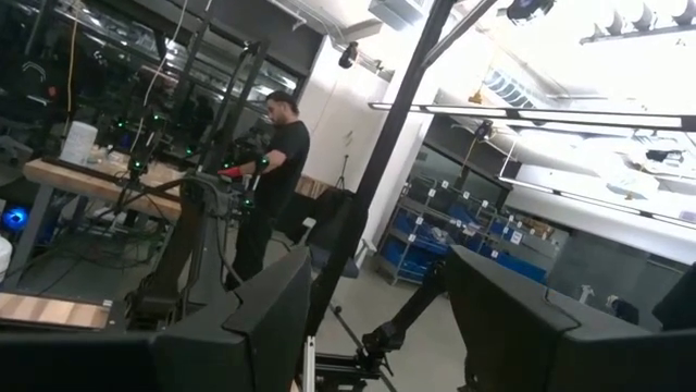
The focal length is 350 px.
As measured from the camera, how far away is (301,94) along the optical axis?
4.74m

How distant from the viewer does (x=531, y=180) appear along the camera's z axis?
5327 millimetres

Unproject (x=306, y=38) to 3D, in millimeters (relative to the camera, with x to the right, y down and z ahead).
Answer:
(-588, -2137, 4677)

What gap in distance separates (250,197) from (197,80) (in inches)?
112.39

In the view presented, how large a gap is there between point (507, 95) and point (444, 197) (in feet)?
6.08

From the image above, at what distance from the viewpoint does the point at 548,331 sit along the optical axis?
2.38 inches

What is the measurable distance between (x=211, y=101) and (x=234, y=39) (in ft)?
2.78

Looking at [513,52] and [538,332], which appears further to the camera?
[513,52]

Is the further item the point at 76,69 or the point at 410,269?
the point at 410,269

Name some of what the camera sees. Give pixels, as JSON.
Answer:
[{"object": "person", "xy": [272, 173]}]

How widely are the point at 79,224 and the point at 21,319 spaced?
227.9 centimetres

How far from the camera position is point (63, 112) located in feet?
11.78

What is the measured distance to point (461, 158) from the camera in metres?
5.54

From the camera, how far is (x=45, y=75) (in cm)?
353.8

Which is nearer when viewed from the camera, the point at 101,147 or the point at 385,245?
the point at 101,147

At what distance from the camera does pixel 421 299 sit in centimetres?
96.3

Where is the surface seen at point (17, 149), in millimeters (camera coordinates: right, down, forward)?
(-3363, -502, 3534)

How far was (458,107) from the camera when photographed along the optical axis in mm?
3202
